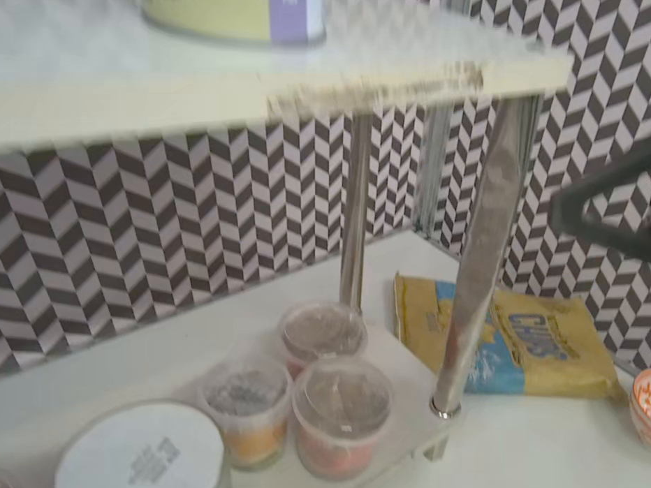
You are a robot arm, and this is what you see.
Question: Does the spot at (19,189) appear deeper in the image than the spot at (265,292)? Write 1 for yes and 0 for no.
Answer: 0

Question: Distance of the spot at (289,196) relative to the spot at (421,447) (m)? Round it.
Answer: 0.40

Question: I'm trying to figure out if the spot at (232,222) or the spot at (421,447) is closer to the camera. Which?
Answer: spot at (421,447)

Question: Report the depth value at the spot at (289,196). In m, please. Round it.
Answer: 0.69

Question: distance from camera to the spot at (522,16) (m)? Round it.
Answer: 0.68

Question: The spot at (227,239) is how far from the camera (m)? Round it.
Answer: 0.66

